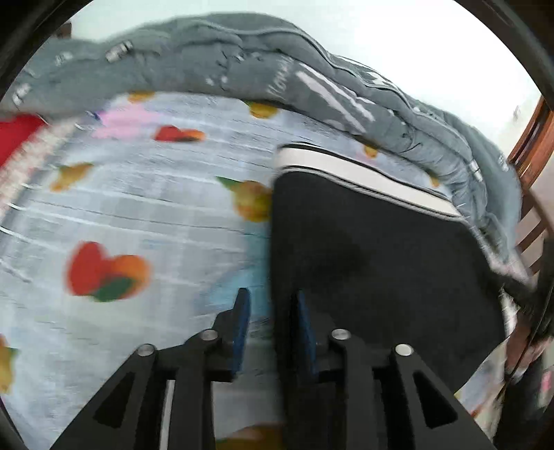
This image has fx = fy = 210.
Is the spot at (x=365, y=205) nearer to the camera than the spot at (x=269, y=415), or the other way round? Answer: The spot at (x=269, y=415)
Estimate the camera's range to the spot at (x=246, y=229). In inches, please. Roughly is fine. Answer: Approximately 8 inches
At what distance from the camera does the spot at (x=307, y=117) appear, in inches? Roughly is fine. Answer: Approximately 15 inches
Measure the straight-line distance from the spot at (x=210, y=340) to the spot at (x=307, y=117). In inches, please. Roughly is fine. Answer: Approximately 17 inches
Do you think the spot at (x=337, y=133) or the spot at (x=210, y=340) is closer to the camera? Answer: The spot at (x=210, y=340)
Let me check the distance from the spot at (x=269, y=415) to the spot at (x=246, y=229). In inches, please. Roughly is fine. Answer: Approximately 6 inches
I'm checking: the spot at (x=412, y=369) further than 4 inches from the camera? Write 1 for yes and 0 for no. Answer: 0
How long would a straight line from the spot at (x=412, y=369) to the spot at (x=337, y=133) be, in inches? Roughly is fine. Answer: Approximately 17 inches
